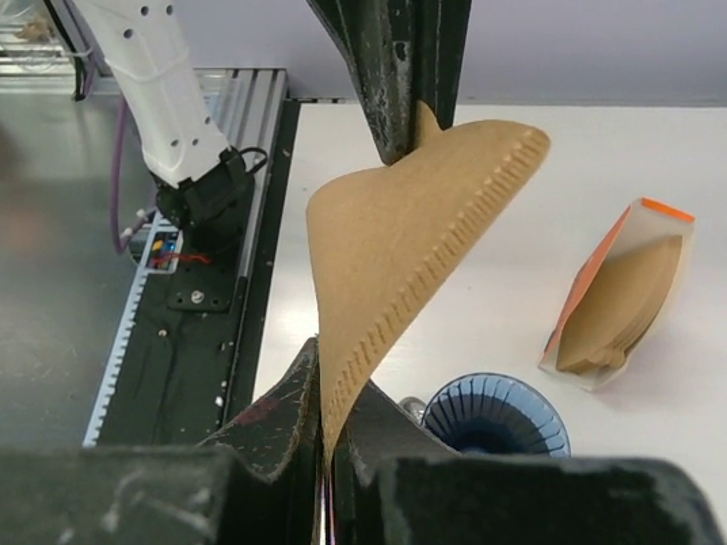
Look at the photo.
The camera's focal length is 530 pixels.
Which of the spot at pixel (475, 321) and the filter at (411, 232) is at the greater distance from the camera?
spot at pixel (475, 321)

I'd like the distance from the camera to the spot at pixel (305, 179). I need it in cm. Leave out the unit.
67.5

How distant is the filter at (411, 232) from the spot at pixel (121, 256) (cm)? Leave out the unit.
60.4

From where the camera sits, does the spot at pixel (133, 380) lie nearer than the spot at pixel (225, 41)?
Yep.

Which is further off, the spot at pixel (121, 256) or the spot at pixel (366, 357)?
spot at pixel (121, 256)

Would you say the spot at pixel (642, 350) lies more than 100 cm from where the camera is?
Nope.

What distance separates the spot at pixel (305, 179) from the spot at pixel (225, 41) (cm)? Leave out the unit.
25.8

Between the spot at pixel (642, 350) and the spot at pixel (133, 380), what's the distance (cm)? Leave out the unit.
51.6

